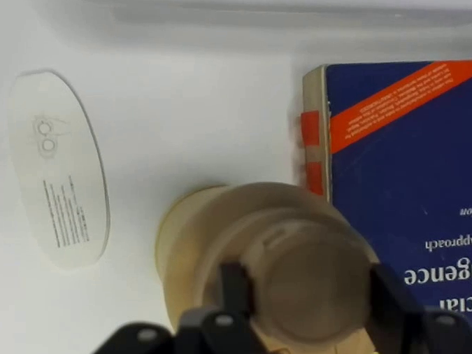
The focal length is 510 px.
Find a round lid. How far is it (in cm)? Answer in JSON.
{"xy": [308, 264], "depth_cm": 15.7}
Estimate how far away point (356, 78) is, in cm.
37.3
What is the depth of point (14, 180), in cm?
39.1
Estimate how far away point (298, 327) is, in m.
0.157
